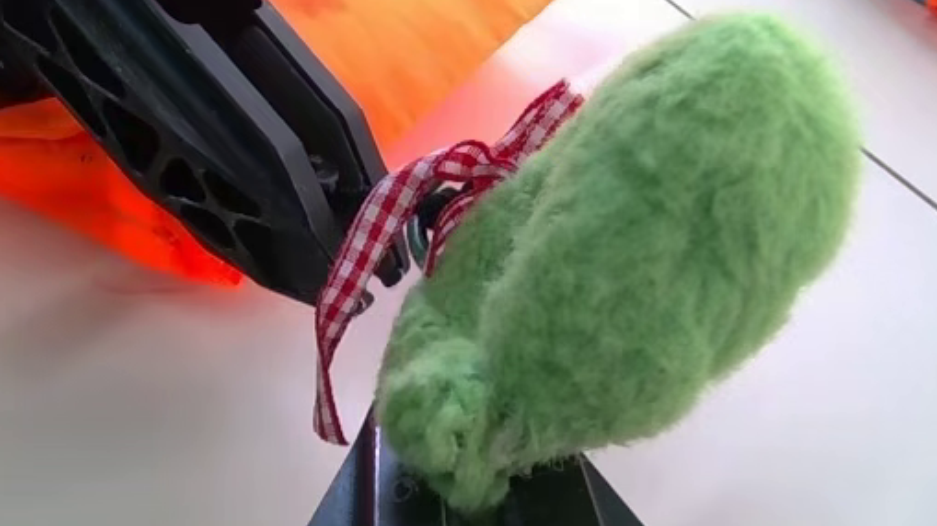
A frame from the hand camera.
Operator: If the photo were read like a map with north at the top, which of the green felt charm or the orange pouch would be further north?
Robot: the orange pouch
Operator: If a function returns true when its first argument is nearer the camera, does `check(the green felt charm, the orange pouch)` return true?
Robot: yes
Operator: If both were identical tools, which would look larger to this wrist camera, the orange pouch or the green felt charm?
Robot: the green felt charm
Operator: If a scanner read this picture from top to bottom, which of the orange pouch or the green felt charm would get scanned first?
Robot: the orange pouch
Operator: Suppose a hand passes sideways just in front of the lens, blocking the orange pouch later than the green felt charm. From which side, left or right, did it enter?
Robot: right
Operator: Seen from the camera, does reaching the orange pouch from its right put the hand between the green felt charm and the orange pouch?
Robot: yes
